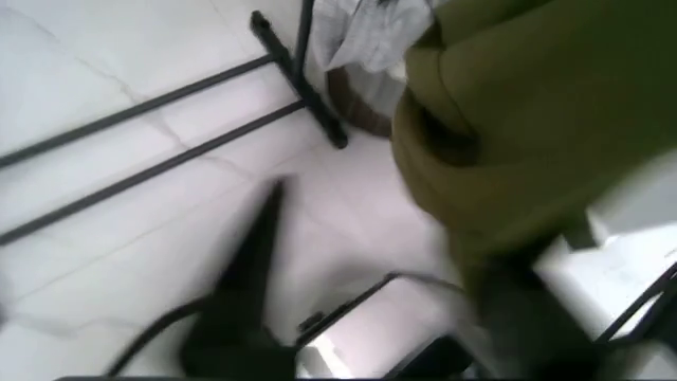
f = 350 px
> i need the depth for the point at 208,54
32.3 in
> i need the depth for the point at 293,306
26.2 in
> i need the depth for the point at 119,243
25.2 in
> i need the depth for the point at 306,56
29.8 in
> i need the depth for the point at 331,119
31.4 in
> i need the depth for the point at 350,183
30.8 in
